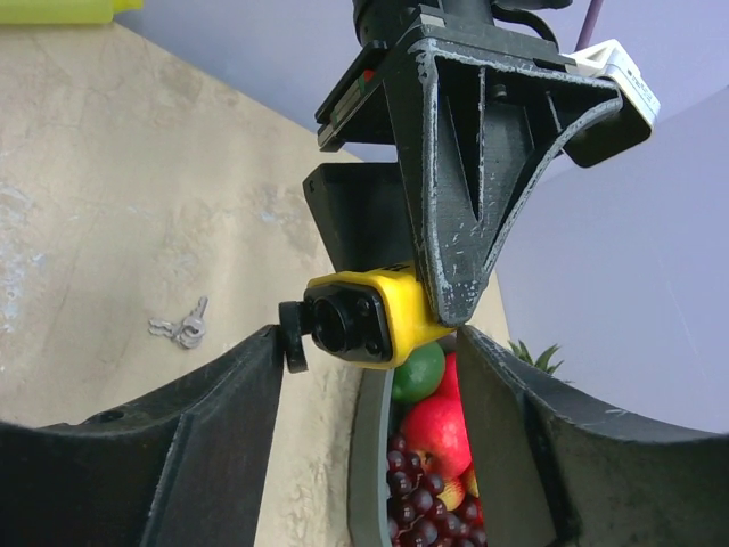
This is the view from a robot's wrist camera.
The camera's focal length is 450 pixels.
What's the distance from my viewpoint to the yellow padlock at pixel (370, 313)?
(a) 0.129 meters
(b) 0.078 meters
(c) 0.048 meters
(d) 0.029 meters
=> a
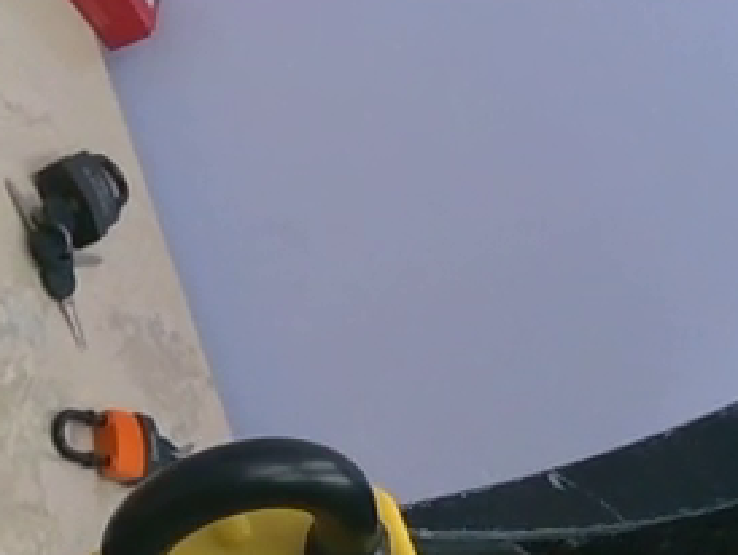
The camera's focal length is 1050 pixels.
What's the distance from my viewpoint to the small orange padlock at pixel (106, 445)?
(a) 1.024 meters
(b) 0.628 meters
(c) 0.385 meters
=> b
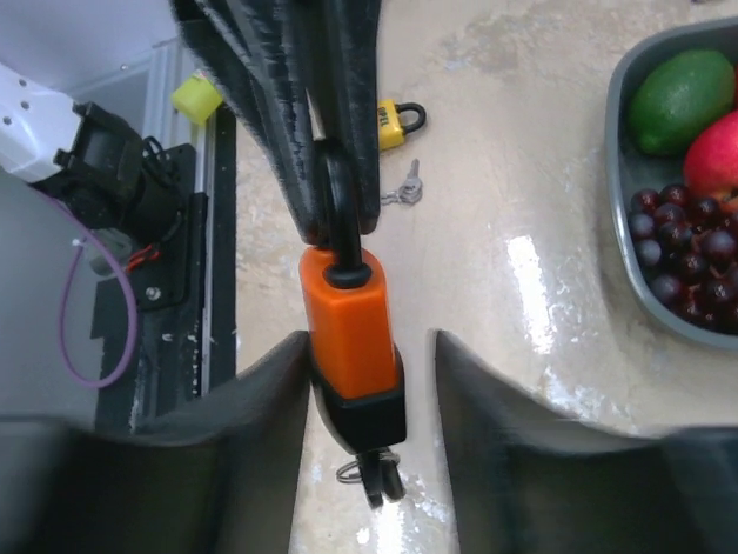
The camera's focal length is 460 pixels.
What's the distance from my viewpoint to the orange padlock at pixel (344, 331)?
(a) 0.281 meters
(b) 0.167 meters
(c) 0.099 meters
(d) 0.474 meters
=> c
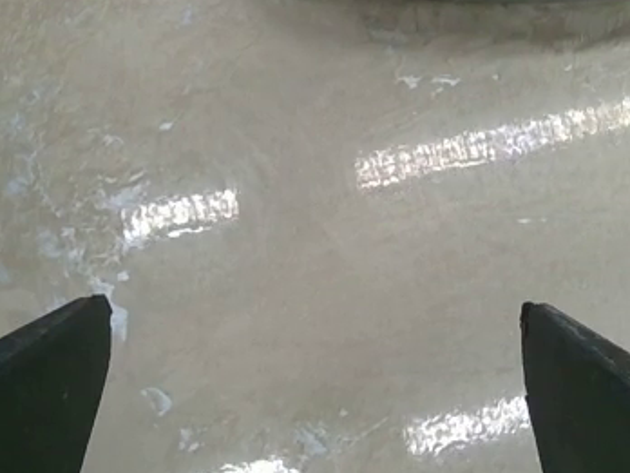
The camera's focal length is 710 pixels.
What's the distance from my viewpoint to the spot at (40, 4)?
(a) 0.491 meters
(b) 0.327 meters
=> b
